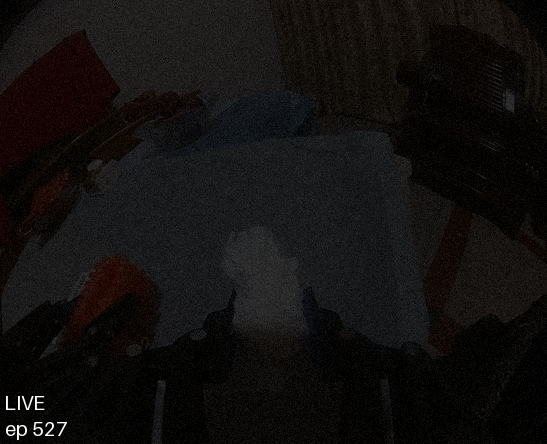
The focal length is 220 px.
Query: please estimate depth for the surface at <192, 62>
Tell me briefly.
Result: About 1356 mm from the camera.
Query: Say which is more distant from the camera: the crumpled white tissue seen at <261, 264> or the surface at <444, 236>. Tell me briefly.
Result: The surface at <444, 236>, I'd say.
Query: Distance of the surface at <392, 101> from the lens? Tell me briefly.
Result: Roughly 1470 mm.
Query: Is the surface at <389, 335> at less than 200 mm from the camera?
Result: yes
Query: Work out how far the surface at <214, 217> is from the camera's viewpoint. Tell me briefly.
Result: Maybe 247 mm.
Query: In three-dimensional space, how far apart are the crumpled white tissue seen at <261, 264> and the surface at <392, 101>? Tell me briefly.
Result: That's roughly 2006 mm.
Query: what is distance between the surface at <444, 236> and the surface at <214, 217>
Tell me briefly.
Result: 912 mm or so.
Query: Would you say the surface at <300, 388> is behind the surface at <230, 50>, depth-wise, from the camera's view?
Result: no
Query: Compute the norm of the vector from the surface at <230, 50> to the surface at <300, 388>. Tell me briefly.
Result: About 2221 mm apart.
